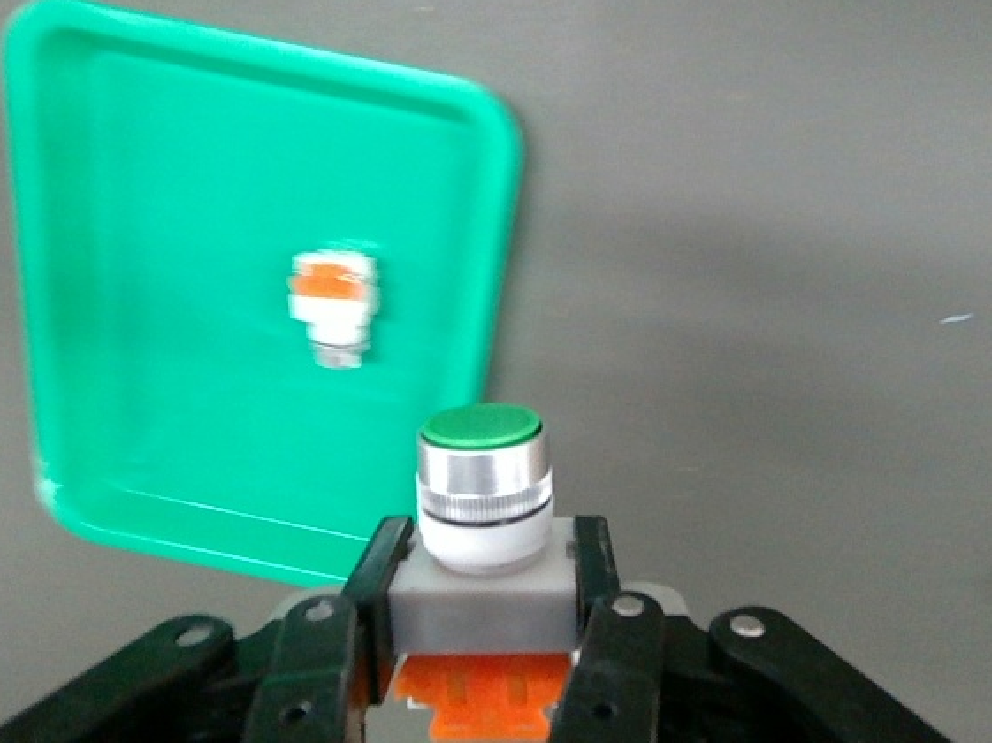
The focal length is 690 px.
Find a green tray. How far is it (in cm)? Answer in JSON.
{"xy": [188, 154], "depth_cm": 38.3}
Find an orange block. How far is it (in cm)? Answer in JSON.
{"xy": [487, 697], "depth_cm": 13.8}
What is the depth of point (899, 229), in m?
0.37
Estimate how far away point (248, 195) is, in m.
0.39
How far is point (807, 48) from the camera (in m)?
0.34
